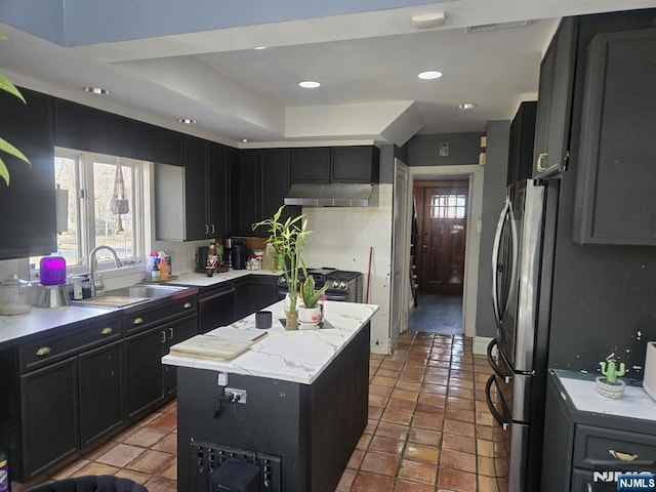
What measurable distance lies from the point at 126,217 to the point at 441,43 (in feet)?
9.79

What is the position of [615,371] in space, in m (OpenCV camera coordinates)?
(1.25, 0.55, 1.85)

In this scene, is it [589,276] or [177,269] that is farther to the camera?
[177,269]

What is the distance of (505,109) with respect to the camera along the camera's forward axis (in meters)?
4.08

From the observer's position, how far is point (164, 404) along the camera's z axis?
11.2ft

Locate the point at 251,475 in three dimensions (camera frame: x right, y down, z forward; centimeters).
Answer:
(-32, 96, 178)

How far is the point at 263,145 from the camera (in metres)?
4.77

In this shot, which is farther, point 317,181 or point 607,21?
point 317,181

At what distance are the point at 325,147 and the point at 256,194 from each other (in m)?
0.95

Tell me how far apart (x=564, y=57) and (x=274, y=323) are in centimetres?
206

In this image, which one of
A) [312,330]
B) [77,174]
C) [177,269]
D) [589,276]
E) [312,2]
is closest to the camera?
[312,2]

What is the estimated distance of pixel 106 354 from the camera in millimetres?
2785

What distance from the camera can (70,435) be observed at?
255 cm

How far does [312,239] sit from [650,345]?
144 inches

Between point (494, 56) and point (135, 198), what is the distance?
322cm

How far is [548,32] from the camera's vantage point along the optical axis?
235cm

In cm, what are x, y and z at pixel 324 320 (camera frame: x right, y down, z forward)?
(-2, 46, 266)

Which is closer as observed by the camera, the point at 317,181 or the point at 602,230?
the point at 602,230

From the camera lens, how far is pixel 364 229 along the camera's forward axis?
15.9ft

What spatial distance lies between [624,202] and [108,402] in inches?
123

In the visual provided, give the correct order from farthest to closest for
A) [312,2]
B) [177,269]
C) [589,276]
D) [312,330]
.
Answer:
[177,269], [312,330], [589,276], [312,2]

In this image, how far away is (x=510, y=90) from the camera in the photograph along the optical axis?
3.49 meters

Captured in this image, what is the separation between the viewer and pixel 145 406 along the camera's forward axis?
3152 millimetres
